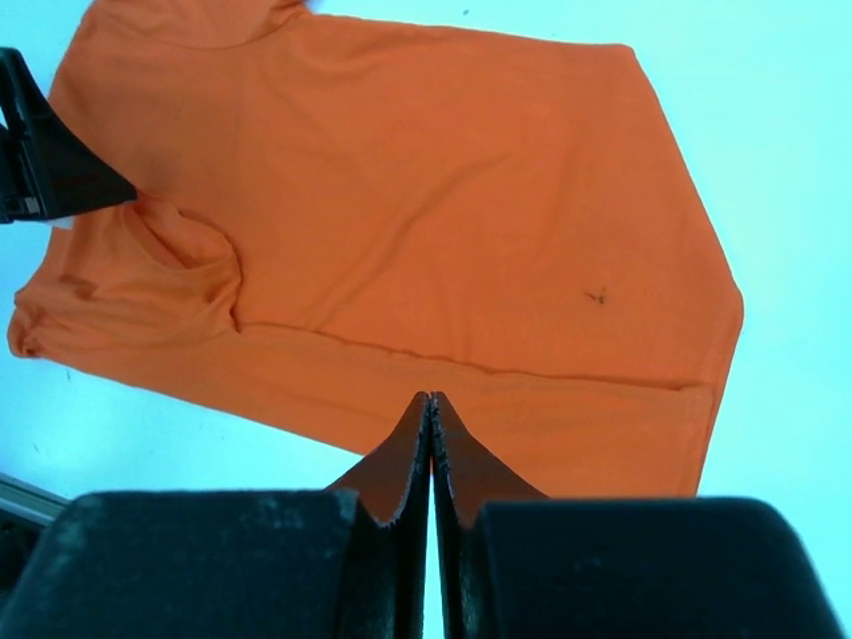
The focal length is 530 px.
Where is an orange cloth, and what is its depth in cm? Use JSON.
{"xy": [386, 212], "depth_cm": 41.7}
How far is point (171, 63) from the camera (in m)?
0.461
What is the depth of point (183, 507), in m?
0.034
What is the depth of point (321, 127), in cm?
42.9
